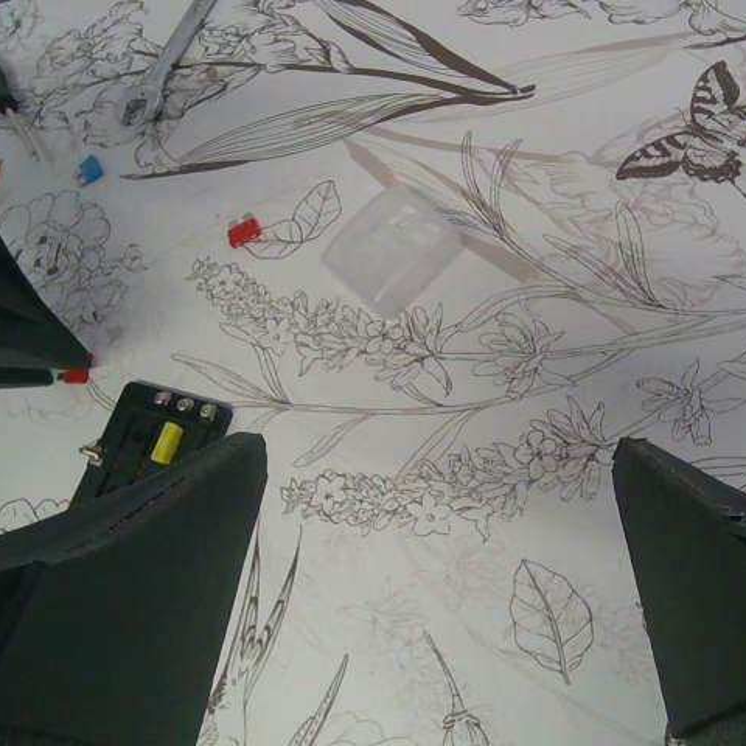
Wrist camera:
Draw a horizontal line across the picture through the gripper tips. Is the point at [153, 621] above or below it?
In the picture, the point at [153, 621] is below the gripper tips.

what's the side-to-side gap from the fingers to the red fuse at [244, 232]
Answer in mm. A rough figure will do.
116 millimeters left or so.

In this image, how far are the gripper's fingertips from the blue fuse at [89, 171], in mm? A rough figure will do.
About 389 millimeters straight-line.

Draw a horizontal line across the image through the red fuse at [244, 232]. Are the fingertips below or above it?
The fingertips appear below the red fuse at [244, 232] in the image.

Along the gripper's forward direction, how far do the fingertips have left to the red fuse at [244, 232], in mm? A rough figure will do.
It's 217 millimeters.

